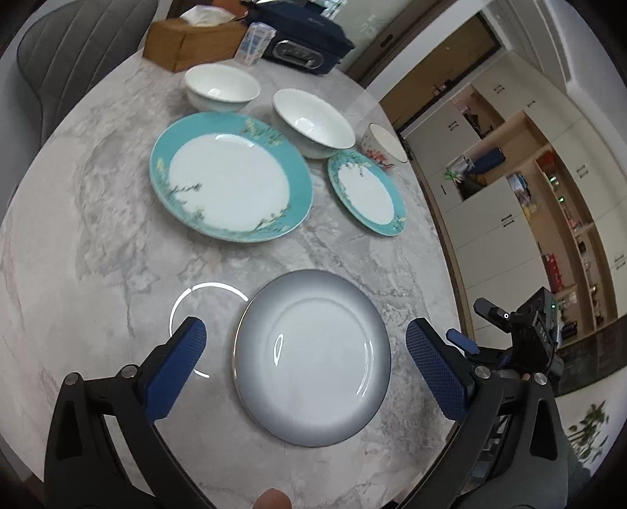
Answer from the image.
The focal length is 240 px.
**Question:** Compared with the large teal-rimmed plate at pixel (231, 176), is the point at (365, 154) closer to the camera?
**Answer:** no

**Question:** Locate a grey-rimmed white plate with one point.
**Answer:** (311, 356)

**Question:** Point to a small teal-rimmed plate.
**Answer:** (366, 193)

